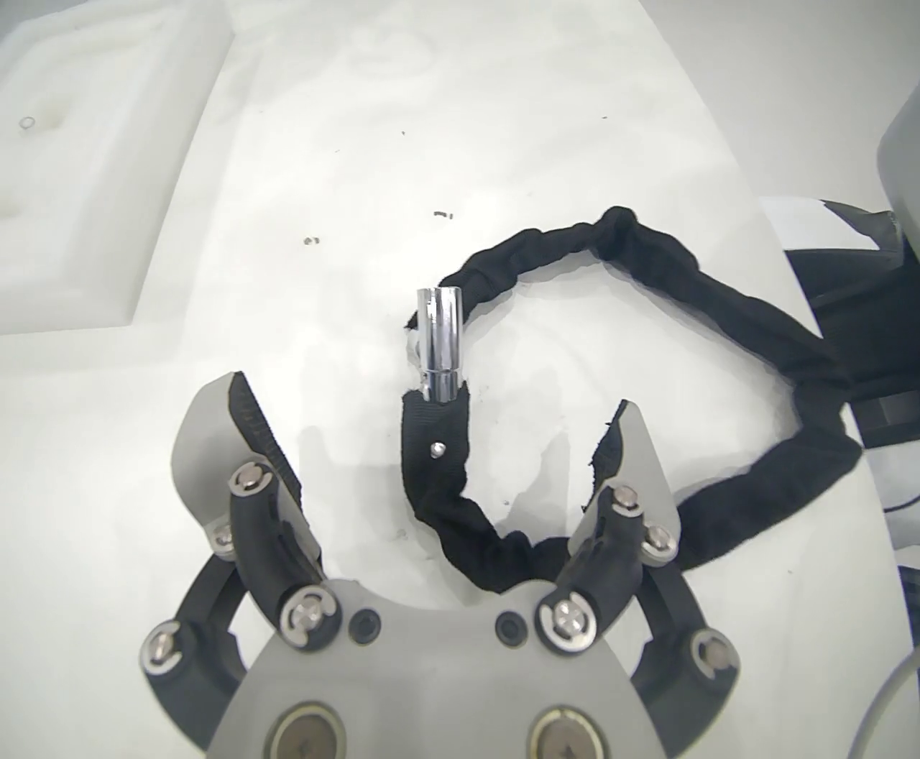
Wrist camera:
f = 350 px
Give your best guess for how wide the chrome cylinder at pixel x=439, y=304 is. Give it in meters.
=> 0.017 meters
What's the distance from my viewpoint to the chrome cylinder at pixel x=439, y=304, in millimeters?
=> 131 millimeters
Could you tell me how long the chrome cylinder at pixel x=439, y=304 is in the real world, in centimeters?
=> 4.6 centimeters
